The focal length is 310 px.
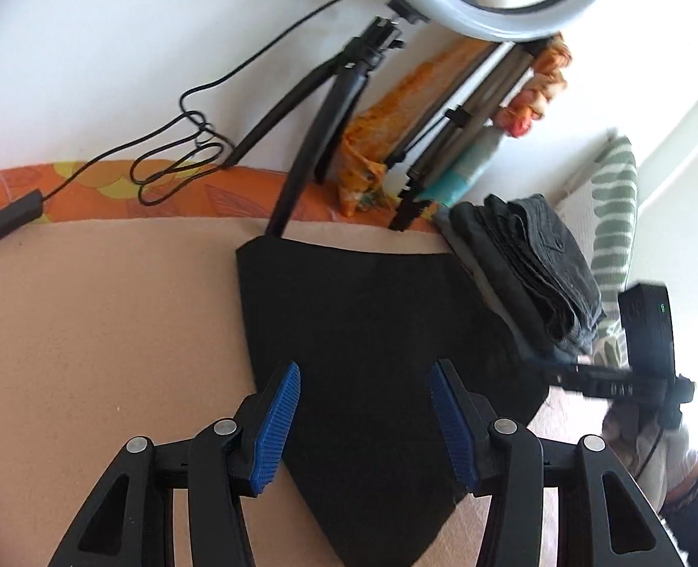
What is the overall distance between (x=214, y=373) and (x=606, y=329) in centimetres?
81.2

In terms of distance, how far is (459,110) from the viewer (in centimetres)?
30.2

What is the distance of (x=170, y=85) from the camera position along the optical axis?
215 millimetres

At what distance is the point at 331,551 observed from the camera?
14.3cm

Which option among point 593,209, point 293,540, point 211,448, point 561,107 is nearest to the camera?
point 211,448

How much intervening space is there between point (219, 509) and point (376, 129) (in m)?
0.364

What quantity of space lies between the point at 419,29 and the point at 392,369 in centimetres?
33.8

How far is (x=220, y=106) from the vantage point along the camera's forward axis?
258 mm

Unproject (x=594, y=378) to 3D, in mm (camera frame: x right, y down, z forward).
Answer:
(190, 74, 179)

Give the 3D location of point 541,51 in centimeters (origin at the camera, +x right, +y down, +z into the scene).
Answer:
(18.9, -23.5, 20.3)

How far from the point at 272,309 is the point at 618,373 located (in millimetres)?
275

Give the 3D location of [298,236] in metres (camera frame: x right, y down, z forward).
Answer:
(-0.049, -0.045, 0.297)

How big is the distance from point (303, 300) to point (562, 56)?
0.353 m

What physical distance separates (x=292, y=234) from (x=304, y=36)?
0.197 metres

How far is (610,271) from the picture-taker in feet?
1.901

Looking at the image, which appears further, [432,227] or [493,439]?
[432,227]

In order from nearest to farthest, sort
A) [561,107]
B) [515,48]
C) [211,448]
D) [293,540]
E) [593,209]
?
[211,448], [293,540], [515,48], [561,107], [593,209]

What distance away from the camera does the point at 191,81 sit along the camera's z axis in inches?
8.71

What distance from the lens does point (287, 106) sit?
26.2 centimetres

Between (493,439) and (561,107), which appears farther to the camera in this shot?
(561,107)

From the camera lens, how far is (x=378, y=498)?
6.59 inches

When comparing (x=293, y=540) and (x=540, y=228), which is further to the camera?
(x=540, y=228)

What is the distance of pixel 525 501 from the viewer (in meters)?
0.045
